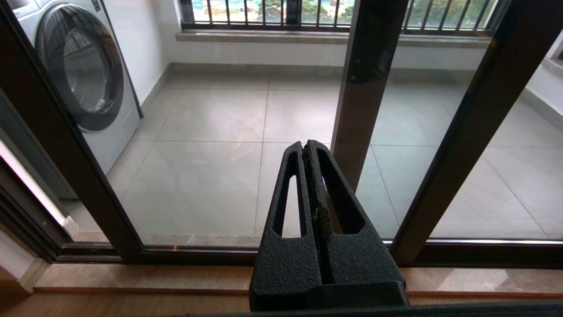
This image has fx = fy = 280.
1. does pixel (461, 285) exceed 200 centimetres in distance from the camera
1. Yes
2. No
2
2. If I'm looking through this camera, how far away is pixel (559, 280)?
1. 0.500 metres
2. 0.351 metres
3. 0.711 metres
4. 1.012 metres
4
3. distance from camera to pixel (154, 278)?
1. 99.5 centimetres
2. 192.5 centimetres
1
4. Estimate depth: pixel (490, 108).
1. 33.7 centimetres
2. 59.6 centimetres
2
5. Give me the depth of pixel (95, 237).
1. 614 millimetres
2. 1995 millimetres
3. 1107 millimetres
3
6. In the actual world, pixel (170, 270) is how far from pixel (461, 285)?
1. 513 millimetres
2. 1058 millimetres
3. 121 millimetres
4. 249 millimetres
2
